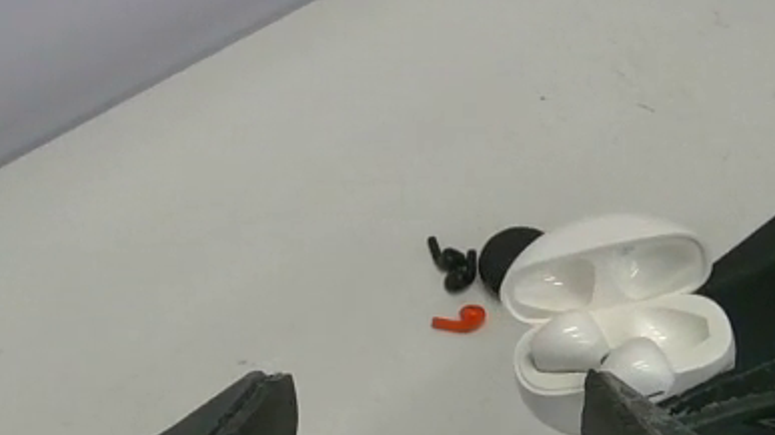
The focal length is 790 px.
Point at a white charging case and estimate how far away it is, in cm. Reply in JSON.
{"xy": [629, 269], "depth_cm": 17.6}
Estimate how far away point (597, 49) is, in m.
0.584
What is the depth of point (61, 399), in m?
0.487
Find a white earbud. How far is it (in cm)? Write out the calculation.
Pixel: (573, 343)
Edge pixels: (533, 341), (607, 341)
Size in the image = 607 - 533 = 74 px
Real size ≈ 1.6 cm
Distance from the camera = focal length × real size / size in the image = 790 × 1.6 / 74 = 17.1 cm
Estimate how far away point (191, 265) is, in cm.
53.1
